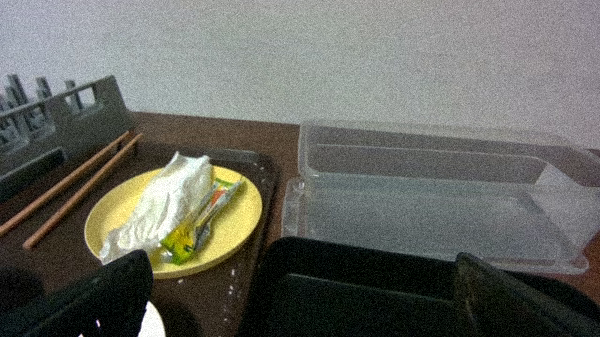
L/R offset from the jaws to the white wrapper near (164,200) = 0.150 m to the left
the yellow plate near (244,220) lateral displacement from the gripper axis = 0.063 m to the left
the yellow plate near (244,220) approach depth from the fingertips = 0.221 m
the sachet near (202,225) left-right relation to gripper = left
